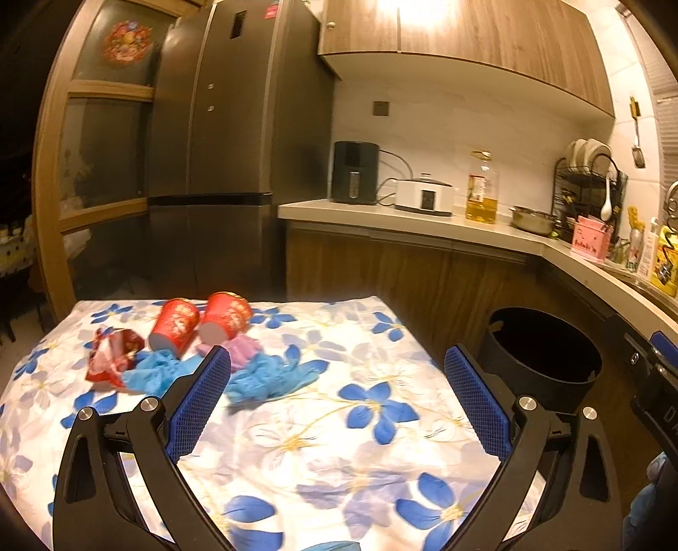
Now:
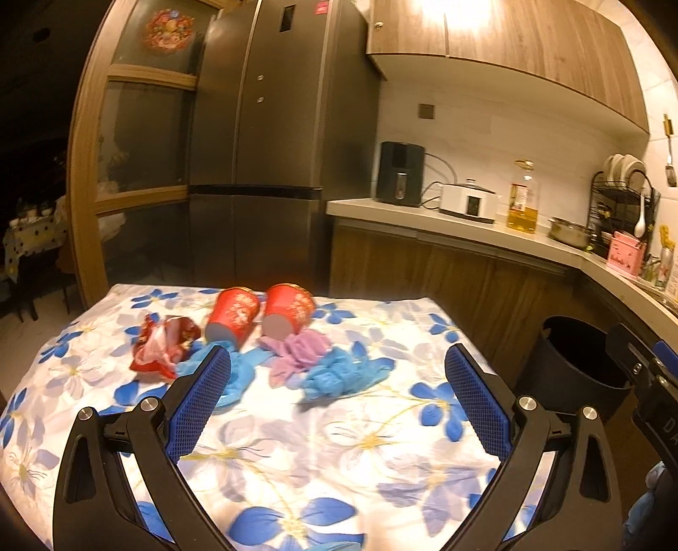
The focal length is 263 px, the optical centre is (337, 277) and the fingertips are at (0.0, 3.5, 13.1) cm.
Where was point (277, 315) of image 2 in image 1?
[212, 323]
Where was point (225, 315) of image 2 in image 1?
[165, 325]
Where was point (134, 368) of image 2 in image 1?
[89, 379]
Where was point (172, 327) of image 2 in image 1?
[116, 339]
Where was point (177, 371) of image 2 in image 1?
[123, 379]
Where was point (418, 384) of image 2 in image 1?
[349, 386]
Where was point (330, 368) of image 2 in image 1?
[255, 372]
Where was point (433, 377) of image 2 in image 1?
[368, 377]
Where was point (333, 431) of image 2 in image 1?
[258, 432]
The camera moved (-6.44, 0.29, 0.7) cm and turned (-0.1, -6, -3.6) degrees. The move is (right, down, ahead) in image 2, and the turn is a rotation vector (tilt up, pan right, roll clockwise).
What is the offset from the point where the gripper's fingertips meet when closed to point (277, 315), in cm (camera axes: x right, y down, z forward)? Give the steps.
Match in image 1: (212, 323)
Lens distortion: too large to triangulate
Estimated depth ≈ 34.5 cm
Right of the camera ≈ -8.0 cm
Down from the camera ≈ 5.2 cm
Offset = (right, down, depth) - fingertips = (-8.0, 5.2, 34.5) - (0.0, 3.5, 13.1) = (-8.0, 1.7, 21.4) cm
Would the fingertips close on that exact spot? no
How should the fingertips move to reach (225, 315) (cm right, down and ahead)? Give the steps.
Match in image 1: (165, 325)
Lens distortion: too large to triangulate
Estimated depth ≈ 32.2 cm
Right of the camera ≈ -14.7 cm
Down from the camera ≈ 5.0 cm
Offset = (right, down, depth) - fingertips = (-14.7, 5.0, 32.2) - (0.0, 3.5, 13.1) = (-14.7, 1.5, 19.1) cm
Would the fingertips close on that exact spot? no
